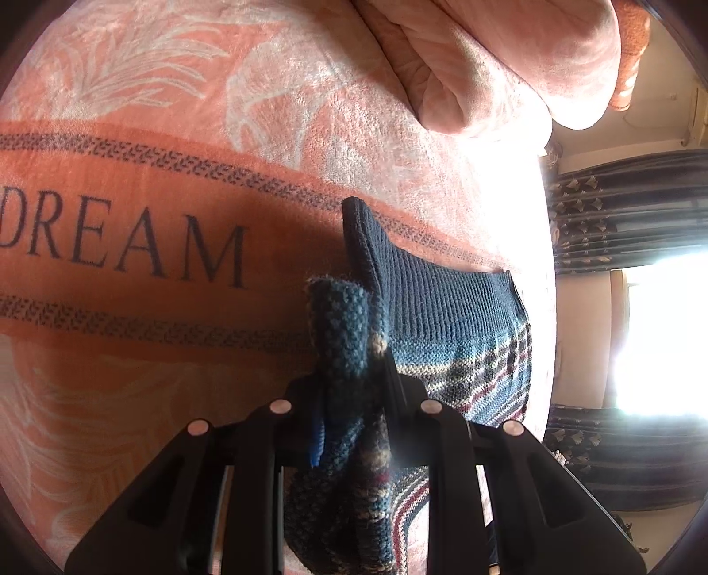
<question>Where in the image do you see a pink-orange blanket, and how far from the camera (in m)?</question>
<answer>(186, 146), 0.136 meters</answer>
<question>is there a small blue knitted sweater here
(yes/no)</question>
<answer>yes</answer>
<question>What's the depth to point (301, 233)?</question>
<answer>approximately 0.190 meters</answer>
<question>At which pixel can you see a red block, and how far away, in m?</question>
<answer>not visible</answer>
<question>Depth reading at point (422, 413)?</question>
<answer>approximately 0.080 meters</answer>
